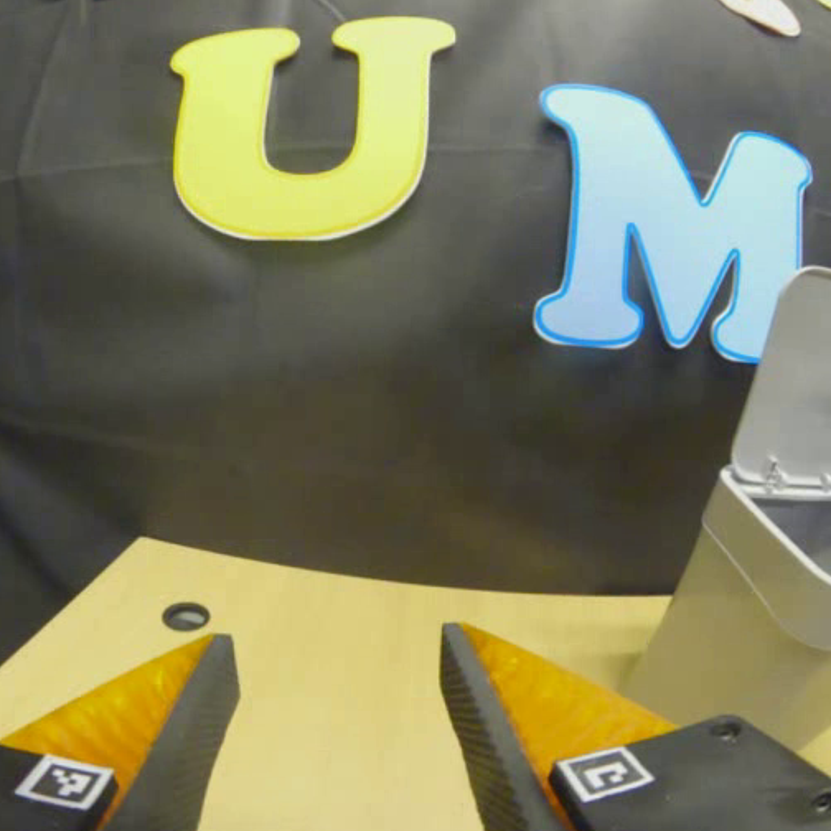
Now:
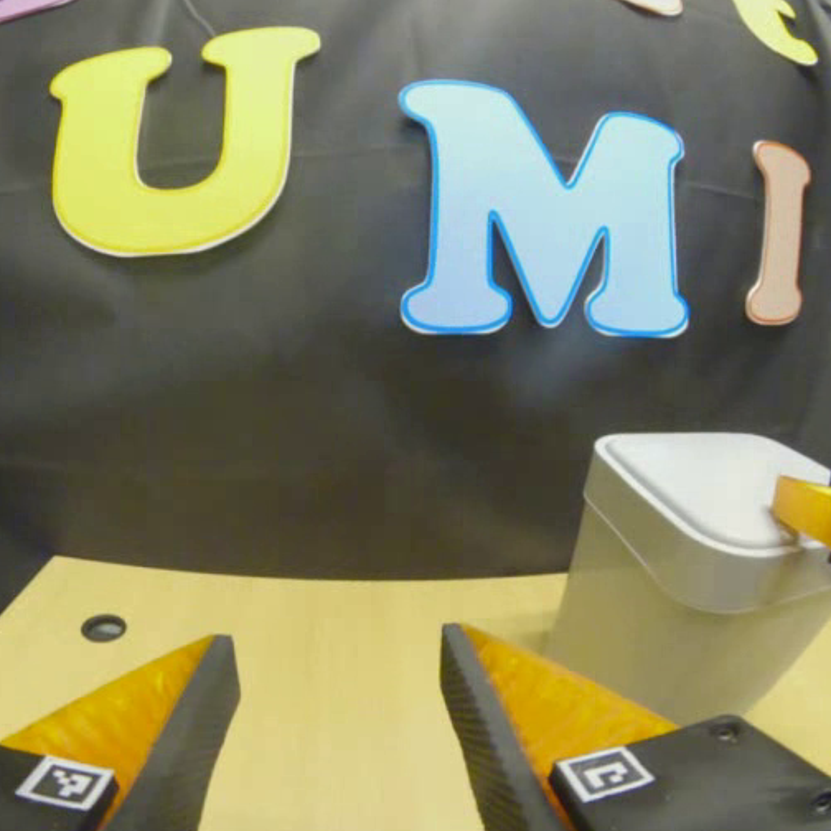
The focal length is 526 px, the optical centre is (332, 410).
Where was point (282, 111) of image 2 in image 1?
[419, 103]
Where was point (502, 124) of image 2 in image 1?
[641, 134]
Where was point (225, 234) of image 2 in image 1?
[356, 224]
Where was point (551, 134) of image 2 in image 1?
[688, 148]
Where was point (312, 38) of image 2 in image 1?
[447, 31]
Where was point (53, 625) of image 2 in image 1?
[132, 610]
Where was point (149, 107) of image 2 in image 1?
[277, 89]
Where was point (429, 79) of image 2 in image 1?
[569, 83]
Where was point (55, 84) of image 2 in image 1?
[175, 60]
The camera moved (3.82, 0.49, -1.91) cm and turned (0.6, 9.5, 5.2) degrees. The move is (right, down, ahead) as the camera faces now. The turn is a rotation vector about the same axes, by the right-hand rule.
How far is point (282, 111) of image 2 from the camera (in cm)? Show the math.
In image 1: (419, 103)
Lens distortion: too large to triangulate
Depth ≈ 53.5 cm
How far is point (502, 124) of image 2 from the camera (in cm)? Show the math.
In image 1: (641, 134)
Lens distortion: too large to triangulate
Depth ≈ 52.5 cm
